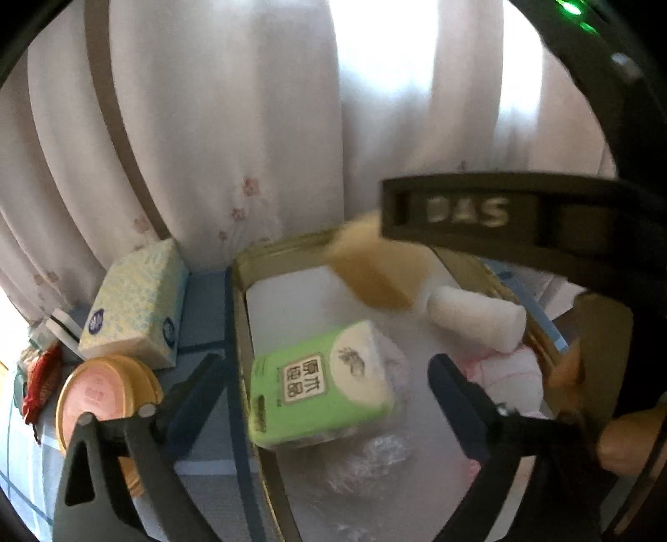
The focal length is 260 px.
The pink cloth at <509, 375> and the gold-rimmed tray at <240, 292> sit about twenty-one centimetres from each other.
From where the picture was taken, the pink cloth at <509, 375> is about thirteen centimetres away.
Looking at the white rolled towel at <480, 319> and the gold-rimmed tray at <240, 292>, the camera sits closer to the white rolled towel.
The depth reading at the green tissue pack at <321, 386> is eleven centimetres.
